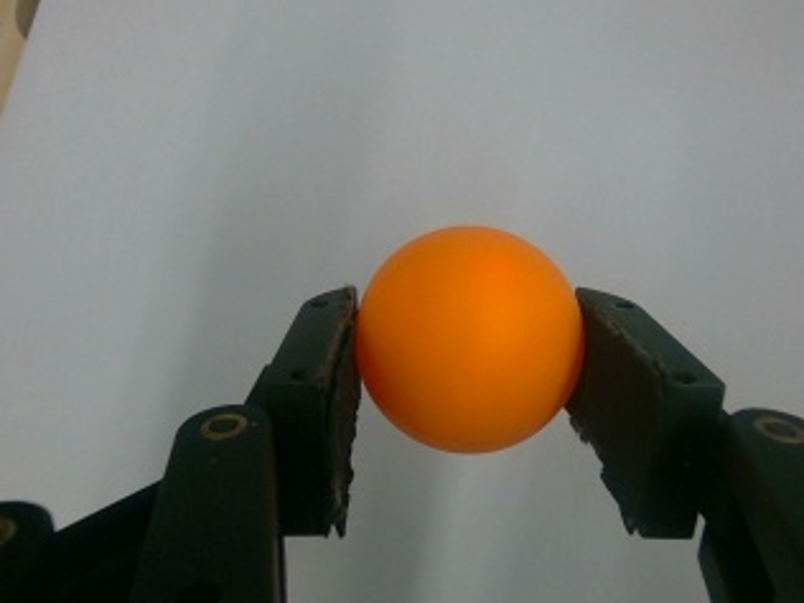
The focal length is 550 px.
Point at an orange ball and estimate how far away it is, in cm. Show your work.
Position in the image: (466, 316)
Endpoints: (357, 339), (581, 339)
Size in the image = 581 - 357 = 224 px
Real size: about 3.4 cm
Depth = focal length * real size / size in the image = 550 * 3.4 / 224 = 8.3 cm
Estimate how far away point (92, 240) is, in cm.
21.5
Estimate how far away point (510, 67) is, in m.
0.204
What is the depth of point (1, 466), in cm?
20.3
